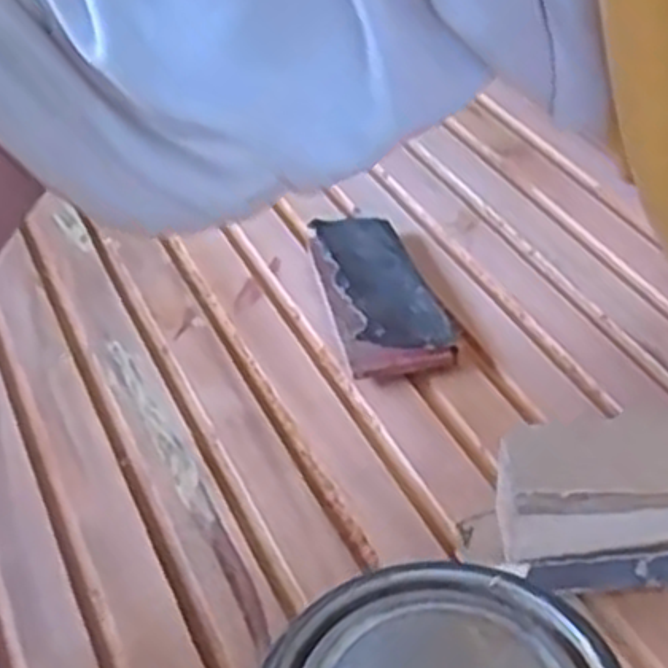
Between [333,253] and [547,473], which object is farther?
[333,253]

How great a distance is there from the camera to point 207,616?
0.382m

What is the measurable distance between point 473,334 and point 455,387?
0.038m

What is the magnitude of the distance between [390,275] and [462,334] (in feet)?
0.154

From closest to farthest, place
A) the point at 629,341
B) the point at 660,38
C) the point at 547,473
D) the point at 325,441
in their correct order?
1. the point at 660,38
2. the point at 547,473
3. the point at 325,441
4. the point at 629,341

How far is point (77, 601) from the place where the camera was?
39.3 centimetres

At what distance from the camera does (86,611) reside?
38.9 cm

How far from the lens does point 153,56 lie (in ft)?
0.989

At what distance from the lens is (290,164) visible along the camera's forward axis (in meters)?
0.326

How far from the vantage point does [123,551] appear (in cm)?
41.0

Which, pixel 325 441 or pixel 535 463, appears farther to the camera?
pixel 325 441

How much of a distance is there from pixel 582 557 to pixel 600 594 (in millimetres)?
22

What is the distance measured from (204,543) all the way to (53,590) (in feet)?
0.187

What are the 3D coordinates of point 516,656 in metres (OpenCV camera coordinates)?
(0.041, 0.073, 0.239)

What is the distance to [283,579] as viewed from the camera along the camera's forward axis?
0.396 metres

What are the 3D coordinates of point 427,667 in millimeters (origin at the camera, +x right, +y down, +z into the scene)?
(21, 75, 237)

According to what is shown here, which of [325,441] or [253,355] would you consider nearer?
[325,441]

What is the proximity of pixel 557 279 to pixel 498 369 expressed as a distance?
80 millimetres

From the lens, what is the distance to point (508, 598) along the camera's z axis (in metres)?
0.252

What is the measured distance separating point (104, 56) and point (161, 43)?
21mm

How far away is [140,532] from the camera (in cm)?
41.7

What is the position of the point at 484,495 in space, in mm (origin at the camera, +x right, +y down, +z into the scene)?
(60, 64, 419)

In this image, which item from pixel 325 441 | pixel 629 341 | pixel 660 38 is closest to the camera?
pixel 660 38
